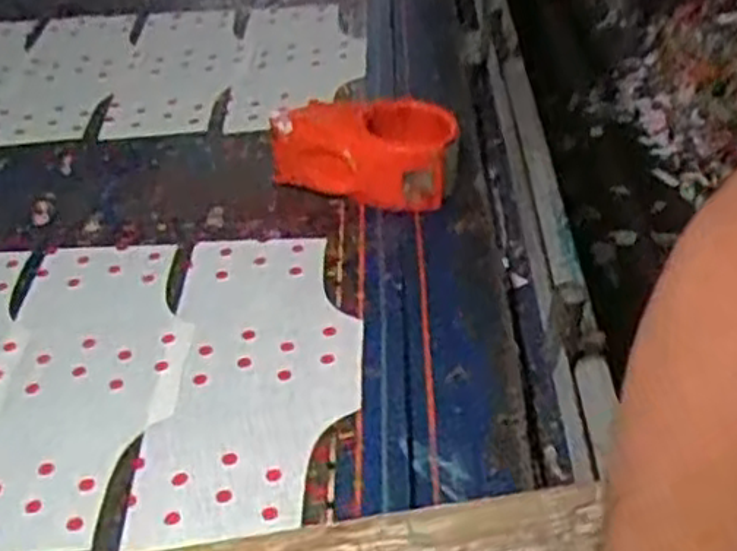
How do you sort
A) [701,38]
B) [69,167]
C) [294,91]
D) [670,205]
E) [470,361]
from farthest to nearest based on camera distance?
[701,38]
[670,205]
[294,91]
[69,167]
[470,361]

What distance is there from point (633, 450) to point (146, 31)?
0.84 m

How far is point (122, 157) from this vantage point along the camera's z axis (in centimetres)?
87.5

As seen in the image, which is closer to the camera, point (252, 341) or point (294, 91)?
point (252, 341)

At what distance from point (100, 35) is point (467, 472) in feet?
2.32

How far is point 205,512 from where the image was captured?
55.6 cm

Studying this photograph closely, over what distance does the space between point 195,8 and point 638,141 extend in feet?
5.19

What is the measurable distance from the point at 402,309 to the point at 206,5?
595mm

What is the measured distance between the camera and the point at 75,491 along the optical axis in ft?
1.88

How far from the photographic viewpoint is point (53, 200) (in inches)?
32.25

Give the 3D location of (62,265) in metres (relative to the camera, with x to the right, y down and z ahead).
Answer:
(-0.238, -0.008, 0.743)

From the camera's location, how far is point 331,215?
0.78 meters

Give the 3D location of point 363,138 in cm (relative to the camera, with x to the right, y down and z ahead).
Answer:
(-0.4, -11.1, 76.7)

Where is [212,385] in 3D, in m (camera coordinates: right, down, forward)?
(-0.104, 0.073, 0.634)

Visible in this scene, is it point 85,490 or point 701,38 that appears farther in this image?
point 701,38

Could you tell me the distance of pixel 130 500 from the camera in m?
0.56

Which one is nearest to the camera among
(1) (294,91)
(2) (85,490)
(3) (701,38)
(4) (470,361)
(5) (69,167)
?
(2) (85,490)

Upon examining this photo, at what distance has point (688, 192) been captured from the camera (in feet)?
7.40

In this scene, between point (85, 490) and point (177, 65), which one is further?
point (177, 65)

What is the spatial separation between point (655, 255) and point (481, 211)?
1.41 metres

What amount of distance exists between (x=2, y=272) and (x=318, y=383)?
11.29 inches

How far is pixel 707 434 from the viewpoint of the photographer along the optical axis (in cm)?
31.6

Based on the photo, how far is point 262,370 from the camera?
2.109ft
